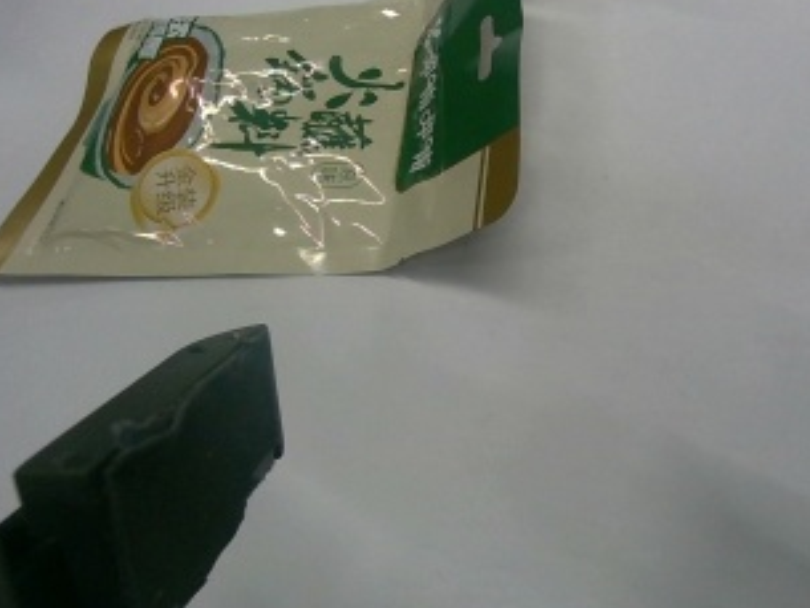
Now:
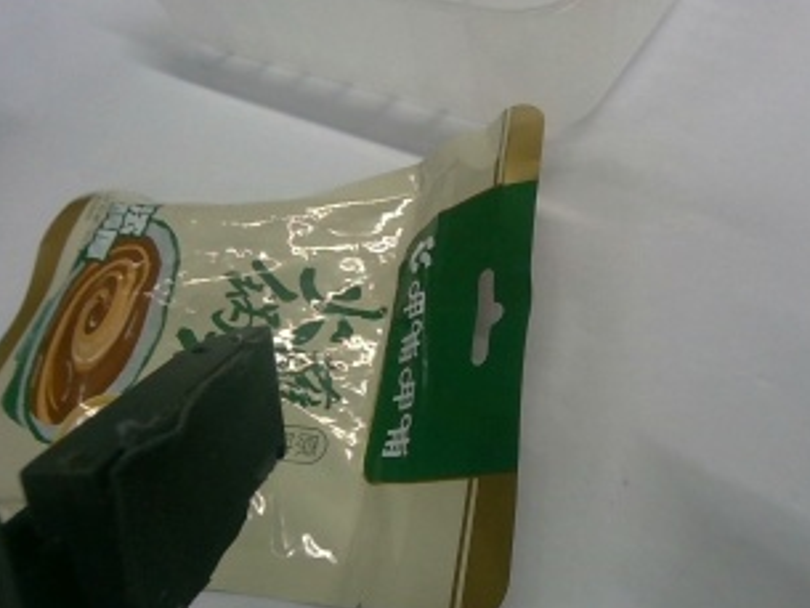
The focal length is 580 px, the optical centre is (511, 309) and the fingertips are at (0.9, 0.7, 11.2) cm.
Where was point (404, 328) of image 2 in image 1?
[421, 86]
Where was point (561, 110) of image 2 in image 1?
out of view
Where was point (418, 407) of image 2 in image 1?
[438, 128]
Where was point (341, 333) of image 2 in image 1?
[367, 99]
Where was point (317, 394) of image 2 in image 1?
[352, 139]
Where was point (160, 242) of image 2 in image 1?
[204, 41]
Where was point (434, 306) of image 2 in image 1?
[445, 59]
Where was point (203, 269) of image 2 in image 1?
[245, 57]
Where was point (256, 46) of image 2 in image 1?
out of view
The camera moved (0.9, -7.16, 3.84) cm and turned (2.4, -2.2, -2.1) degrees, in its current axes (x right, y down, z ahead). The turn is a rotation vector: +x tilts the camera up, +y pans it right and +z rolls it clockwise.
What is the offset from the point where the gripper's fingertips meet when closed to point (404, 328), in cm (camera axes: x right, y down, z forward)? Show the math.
In image 1: (421, 86)
Lens distortion: small
With the camera's turn undone = (421, 86) rotated by (-2.4, 2.2, 2.1) degrees = (452, 112)
Shift in y = 112 - 328 = -216 px
Pixels from centre = 112 - 309 = -197 px
Depth = (focal length · move down - pixels from centre · move ahead) / shift = (580 · (-7.16) - (-197) · 3.84) / (-216) = (-4152.8 - (-756.48)) / (-216) = -3396.32 / (-216) = 15.7 cm
Right of the camera = (x - centre x) · depth / focal length = (404 - 511) · 15.7 / 580 = -2.9 cm
Down from the camera = (y - centre y) · depth / focal length = (328 - 309) · 15.7 / 580 = 0.5 cm
From the fingertips = (right, down, depth) - fingertips = (-2.9, 0.5, 15.7) - (0.9, 0.7, 11.2) = (-3.8, -0.2, 4.5) cm
Between the fingers? no
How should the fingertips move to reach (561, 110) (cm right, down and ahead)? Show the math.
In image 1: out of view, so can't triangulate
Estimated depth ≈ 19.2 cm
Right of the camera = (x - centre x) · depth / focal length = (561 - 511) · 19.2 / 580 = 1.7 cm
Down from the camera = (y - centre y) · depth / focal length = (110 - 309) · 19.2 / 580 = -6.6 cm
From the fingertips = (right, down, depth) - fingertips = (1.7, -6.6, 19.2) - (0.9, 0.7, 11.2) = (0.8, -7.3, 8.0) cm
Between the fingers? no
